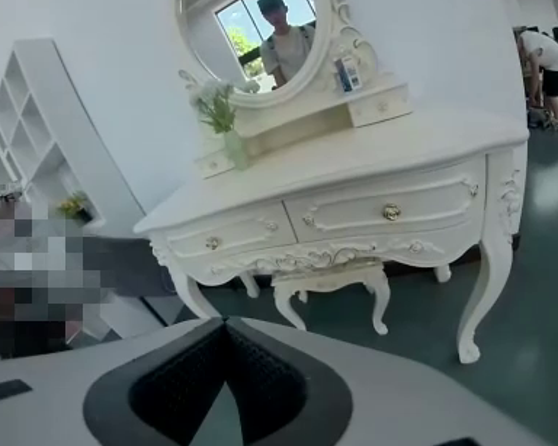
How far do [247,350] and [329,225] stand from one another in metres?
0.399

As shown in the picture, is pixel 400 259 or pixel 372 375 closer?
pixel 372 375

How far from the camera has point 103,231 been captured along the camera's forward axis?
906 millimetres

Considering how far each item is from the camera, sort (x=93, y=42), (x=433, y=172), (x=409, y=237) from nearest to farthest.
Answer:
(x=433, y=172)
(x=409, y=237)
(x=93, y=42)

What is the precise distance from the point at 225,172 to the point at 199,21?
0.571 metres

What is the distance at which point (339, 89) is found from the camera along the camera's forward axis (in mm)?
595

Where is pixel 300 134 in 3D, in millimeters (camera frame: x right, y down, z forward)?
(74, -283, 680)

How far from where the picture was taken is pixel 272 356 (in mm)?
75

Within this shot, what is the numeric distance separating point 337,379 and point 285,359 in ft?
0.063

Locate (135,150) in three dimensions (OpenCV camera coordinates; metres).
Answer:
(-0.698, -0.360, 0.899)

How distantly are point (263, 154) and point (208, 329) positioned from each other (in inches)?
27.27

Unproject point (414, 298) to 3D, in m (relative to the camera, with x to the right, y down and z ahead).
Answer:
(0.614, 0.337, 0.922)

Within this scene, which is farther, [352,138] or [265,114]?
[265,114]

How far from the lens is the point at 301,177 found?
43.6cm

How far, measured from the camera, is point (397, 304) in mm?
934

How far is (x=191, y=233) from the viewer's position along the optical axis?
533 millimetres

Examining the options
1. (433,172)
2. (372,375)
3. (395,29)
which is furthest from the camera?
(395,29)

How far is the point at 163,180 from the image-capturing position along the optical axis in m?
0.962

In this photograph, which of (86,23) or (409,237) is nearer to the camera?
(409,237)

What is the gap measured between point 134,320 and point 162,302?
0.659 ft

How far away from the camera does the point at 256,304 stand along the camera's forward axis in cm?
119.6

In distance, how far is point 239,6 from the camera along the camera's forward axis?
53.5cm

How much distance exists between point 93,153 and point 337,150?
1175mm
